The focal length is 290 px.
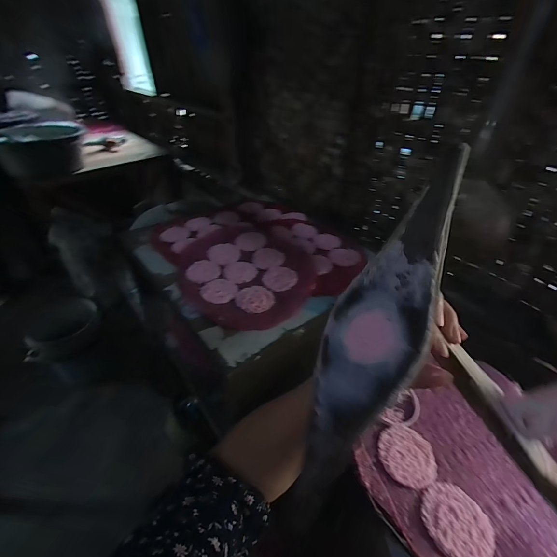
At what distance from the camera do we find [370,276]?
0.671ft

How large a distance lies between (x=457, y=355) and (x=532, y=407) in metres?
0.071

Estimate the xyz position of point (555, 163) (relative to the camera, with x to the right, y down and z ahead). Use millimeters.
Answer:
(587, -244, 617)

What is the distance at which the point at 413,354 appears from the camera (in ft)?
0.565

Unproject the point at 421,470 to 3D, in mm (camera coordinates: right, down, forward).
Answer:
(201, 271, 411)

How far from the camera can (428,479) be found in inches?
15.95

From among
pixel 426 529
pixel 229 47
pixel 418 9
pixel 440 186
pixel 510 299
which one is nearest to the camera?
pixel 440 186

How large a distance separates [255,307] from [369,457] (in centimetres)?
33.6

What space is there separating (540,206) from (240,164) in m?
1.077

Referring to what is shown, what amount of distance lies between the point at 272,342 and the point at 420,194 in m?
0.625

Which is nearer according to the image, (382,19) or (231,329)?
(231,329)

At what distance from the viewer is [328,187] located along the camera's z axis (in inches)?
43.35

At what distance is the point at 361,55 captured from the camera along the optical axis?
79.9 cm

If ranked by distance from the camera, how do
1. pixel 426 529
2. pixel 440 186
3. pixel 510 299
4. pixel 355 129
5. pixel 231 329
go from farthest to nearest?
pixel 355 129, pixel 510 299, pixel 231 329, pixel 426 529, pixel 440 186

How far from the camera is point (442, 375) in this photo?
0.191 metres

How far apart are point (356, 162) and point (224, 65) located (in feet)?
1.968

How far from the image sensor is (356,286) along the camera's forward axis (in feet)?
0.685

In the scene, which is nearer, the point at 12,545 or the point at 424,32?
the point at 424,32

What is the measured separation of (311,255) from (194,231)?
0.362m

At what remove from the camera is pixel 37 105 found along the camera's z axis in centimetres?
195.5

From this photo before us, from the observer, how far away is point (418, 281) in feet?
0.598

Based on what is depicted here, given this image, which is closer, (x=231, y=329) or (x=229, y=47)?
(x=231, y=329)

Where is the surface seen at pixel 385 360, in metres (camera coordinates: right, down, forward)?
(0.067, 0.051, 0.181)
